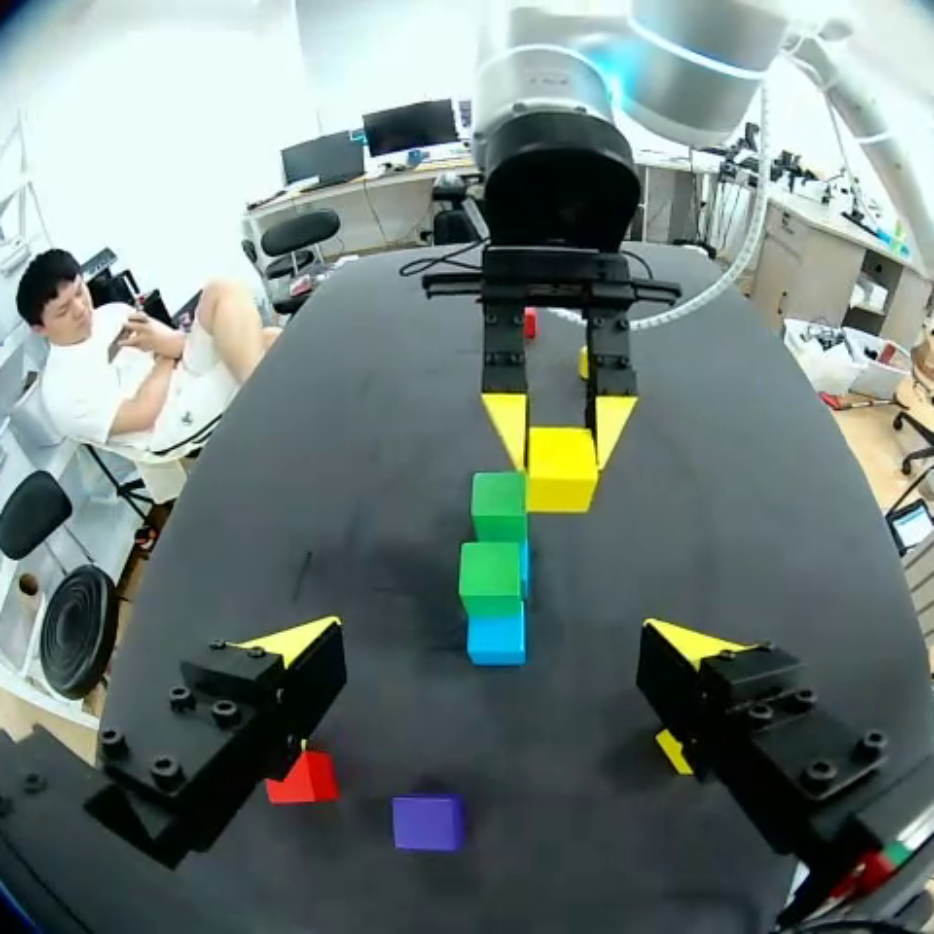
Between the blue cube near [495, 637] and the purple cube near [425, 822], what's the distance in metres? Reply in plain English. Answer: Between the blue cube near [495, 637] and the purple cube near [425, 822], the distance is 0.108 m.
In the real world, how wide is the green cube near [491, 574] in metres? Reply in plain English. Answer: The green cube near [491, 574] has a width of 0.030 m.
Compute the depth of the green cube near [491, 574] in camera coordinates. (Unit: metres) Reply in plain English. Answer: The green cube near [491, 574] lies at roughly 0.201 m from the camera.
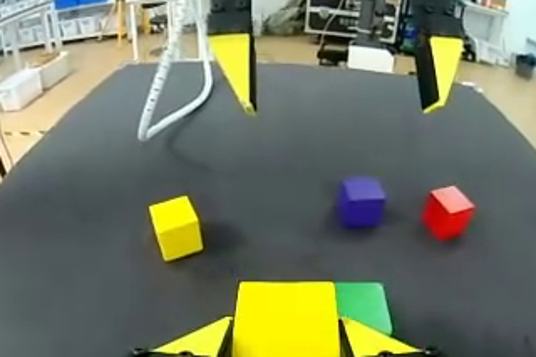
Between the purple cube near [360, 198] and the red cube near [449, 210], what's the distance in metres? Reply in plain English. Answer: Between the purple cube near [360, 198] and the red cube near [449, 210], the distance is 0.074 m.
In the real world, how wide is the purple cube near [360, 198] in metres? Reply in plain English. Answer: The purple cube near [360, 198] has a width of 0.036 m.
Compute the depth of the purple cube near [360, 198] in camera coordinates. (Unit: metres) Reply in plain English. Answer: The purple cube near [360, 198] lies at roughly 0.269 m from the camera.
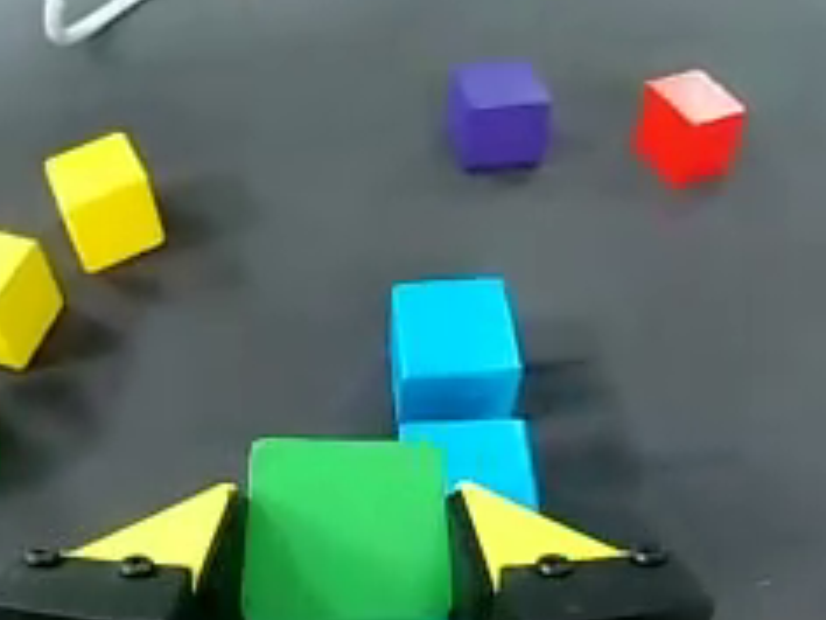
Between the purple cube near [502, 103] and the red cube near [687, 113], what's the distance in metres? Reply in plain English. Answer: Between the purple cube near [502, 103] and the red cube near [687, 113], the distance is 0.070 m.
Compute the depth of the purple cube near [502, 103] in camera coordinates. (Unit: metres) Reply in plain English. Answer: The purple cube near [502, 103] lies at roughly 0.258 m from the camera.
